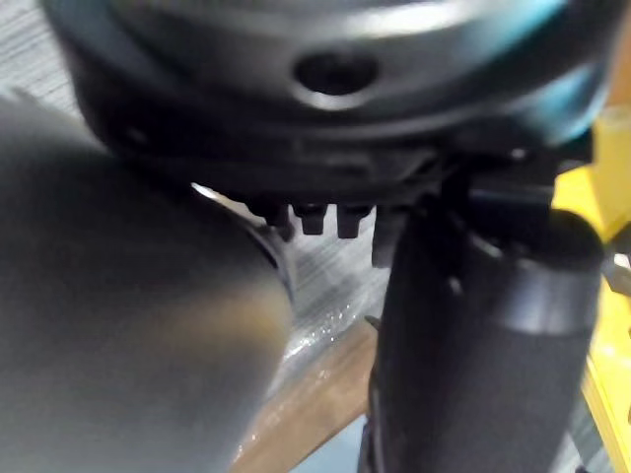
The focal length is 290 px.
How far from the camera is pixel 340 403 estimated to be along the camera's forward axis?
52.1 centimetres

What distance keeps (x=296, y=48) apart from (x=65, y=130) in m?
0.061

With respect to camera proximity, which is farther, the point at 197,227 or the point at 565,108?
the point at 197,227

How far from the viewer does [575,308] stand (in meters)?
0.041

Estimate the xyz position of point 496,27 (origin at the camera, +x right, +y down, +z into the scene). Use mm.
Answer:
(20, -27, 35)

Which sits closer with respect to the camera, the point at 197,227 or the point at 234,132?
the point at 234,132

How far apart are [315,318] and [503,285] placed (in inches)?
26.89

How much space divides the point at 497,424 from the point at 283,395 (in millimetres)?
639

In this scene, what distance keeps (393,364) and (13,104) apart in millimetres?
101

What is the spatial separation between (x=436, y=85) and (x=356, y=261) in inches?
25.78

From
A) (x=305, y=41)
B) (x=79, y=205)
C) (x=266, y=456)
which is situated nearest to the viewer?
(x=305, y=41)

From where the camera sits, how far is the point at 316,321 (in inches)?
27.88

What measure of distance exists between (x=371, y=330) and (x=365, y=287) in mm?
128

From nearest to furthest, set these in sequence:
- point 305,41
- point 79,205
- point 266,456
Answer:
point 305,41
point 79,205
point 266,456

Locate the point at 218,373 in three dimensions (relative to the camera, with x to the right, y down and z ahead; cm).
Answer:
(-2.9, 3.2, 7.7)

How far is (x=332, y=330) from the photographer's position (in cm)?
69.4

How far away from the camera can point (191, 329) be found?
7.0 centimetres

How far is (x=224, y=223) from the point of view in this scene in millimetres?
87

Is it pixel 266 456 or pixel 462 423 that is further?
pixel 266 456

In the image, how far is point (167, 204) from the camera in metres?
0.074

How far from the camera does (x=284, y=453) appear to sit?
0.500 metres

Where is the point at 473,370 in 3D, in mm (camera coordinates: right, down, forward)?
(24, 19, 48)

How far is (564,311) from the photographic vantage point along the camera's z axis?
4.2 cm
